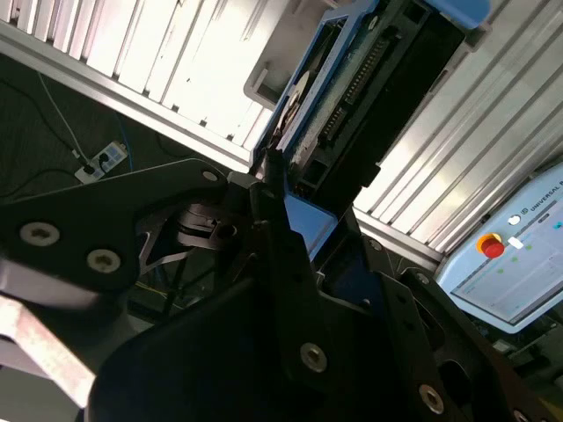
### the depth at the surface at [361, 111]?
10.9 cm

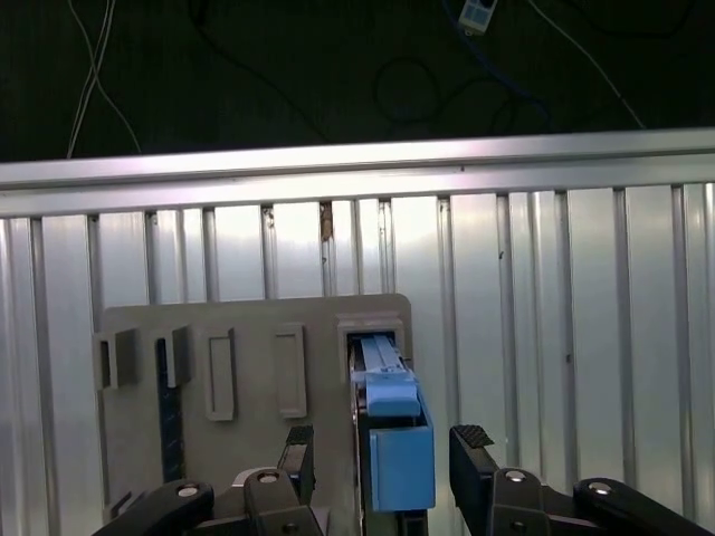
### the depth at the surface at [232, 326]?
29.1 cm

